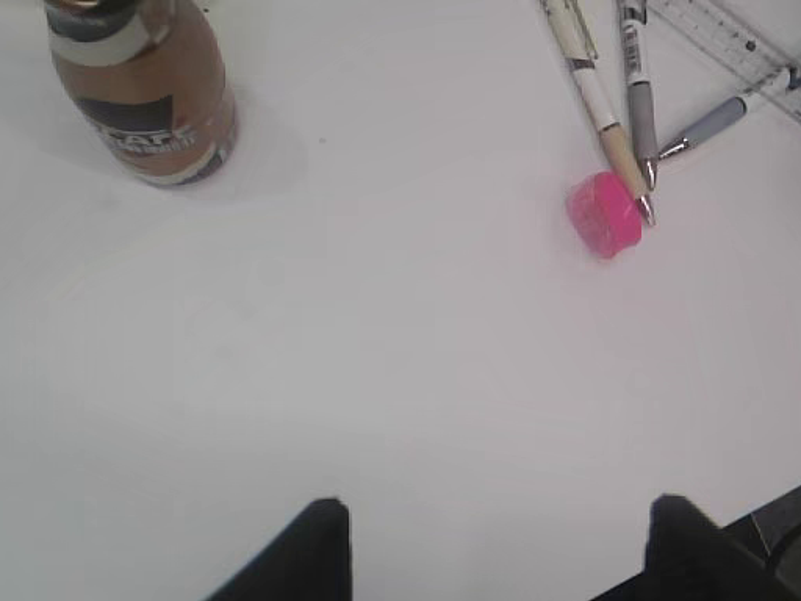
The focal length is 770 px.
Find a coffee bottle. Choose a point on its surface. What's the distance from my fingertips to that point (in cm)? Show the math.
Where the fingertips would meet: at (501, 552), depth: about 12.0 cm
Coffee bottle: at (143, 86), depth: about 26.5 cm
Forward = object depth - fingertip depth = 26.5 - 12.0 = 14.5 cm
Right of the fingertips: about -12.0 cm
Down from the fingertips: about -12.2 cm
Straight-line distance = sqrt(forward^2 + right^2 + down^2) = sqrt(14.5^2 + (-12.0)^2 + (-12.2)^2) = 22.4 cm
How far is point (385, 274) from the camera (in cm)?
37.0
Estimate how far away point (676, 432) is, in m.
0.392
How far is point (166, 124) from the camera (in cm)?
28.9
